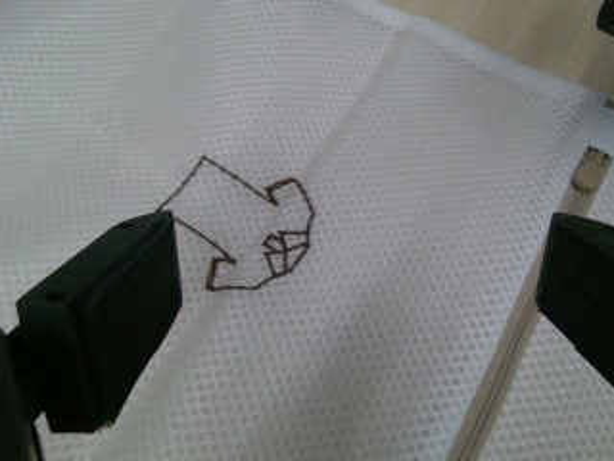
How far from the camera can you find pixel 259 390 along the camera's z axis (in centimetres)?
16.1

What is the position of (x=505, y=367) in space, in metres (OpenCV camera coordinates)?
(0.079, 0.054, 0.160)

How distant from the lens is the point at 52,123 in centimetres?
21.2

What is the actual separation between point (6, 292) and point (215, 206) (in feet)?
0.31

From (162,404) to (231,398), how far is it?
0.086ft

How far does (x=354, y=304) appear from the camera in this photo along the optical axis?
0.17 meters

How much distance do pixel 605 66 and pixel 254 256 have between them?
0.21 m

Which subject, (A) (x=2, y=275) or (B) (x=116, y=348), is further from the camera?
(A) (x=2, y=275)

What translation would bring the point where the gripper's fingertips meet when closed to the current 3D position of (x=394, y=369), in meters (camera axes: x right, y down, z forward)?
(0.018, 0.053, 0.051)

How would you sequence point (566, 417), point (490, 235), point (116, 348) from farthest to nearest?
1. point (490, 235)
2. point (566, 417)
3. point (116, 348)

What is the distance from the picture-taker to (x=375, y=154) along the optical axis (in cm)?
19.6

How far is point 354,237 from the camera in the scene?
0.18m

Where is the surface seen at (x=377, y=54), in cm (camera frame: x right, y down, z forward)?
(3.7, -9.3, 21.8)

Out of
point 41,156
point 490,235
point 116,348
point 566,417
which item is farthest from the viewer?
point 41,156

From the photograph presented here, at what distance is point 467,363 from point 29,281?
185 mm

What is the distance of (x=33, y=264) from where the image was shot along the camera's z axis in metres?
0.18

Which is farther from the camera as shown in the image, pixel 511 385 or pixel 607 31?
pixel 607 31

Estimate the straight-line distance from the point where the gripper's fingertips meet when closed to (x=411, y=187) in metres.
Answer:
0.09

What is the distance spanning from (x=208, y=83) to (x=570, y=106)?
0.19 metres

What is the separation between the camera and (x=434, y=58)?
8.57 inches

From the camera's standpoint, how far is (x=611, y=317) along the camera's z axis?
74mm

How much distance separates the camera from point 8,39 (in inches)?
9.24

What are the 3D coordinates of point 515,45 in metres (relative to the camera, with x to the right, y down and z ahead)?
(0.115, -0.102, 0.223)

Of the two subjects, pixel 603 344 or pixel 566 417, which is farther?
pixel 566 417

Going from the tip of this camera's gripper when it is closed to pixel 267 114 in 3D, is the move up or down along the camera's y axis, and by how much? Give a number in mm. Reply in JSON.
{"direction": "up", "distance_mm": 59}

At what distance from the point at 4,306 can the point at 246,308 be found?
10.1 centimetres

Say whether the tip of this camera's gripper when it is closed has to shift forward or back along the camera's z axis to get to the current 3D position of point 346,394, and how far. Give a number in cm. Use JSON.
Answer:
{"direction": "forward", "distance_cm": 4.8}
